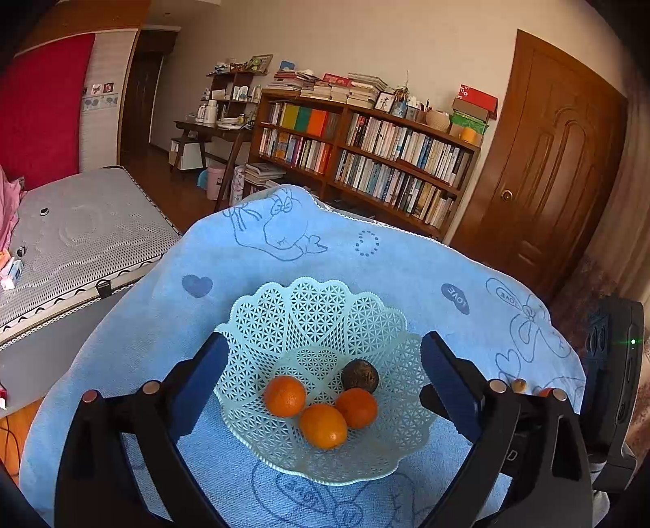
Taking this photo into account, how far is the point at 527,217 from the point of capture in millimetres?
1091

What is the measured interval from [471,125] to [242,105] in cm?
210.0

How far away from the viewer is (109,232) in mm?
840

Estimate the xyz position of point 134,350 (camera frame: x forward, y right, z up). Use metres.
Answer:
(0.162, -0.163, -0.073)

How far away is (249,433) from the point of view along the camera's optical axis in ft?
0.494

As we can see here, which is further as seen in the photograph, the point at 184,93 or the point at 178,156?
the point at 184,93

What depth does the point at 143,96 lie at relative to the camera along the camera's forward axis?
10.417 ft

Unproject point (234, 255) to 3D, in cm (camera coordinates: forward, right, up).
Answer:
(30.9, -11.4, 1.4)

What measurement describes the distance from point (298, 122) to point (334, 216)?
1.495m

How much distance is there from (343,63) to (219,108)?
56.33 inches

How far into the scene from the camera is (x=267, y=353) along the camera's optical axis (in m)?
0.246

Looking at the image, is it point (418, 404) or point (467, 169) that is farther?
point (467, 169)

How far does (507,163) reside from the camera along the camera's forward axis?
106.8 cm

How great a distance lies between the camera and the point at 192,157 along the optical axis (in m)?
2.542

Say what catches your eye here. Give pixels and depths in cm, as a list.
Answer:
- basket (325, 325): 28.9 cm
- bookshelf (365, 150): 141.4 cm
- blue towel (162, 325): 19.0 cm

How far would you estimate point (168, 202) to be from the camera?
198.6cm

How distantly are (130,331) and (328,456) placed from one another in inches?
8.15

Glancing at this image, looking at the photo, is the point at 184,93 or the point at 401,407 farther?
the point at 184,93
